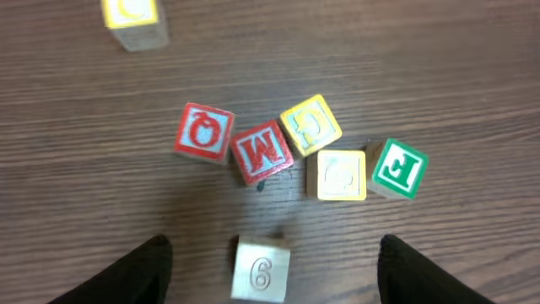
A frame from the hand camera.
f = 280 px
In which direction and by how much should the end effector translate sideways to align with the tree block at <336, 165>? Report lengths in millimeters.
40 millimeters right
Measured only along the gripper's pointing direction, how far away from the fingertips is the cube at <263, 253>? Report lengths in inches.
1.7 inches
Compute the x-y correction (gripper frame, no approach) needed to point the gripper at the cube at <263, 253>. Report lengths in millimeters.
3 millimeters left, then 48 millimeters down
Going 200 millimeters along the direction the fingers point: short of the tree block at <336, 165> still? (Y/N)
N
